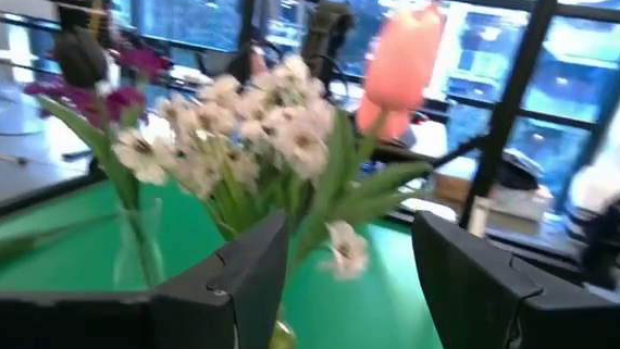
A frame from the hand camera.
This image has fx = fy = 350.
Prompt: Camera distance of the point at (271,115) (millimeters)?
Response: 276

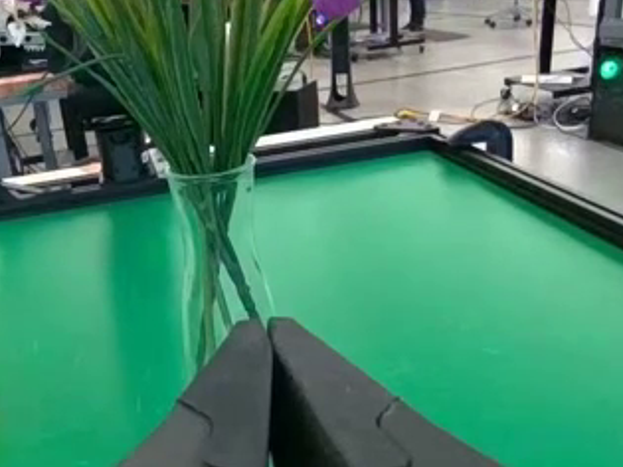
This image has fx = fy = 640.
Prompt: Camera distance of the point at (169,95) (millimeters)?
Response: 301

